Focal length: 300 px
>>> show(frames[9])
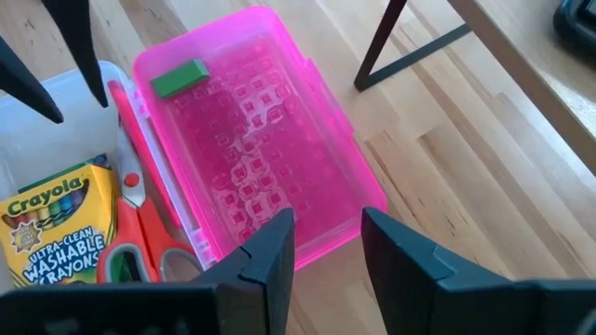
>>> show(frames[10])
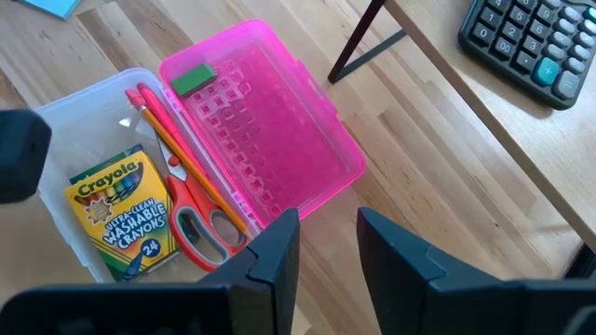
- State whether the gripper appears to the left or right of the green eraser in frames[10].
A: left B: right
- B
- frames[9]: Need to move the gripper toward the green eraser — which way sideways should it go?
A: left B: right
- A
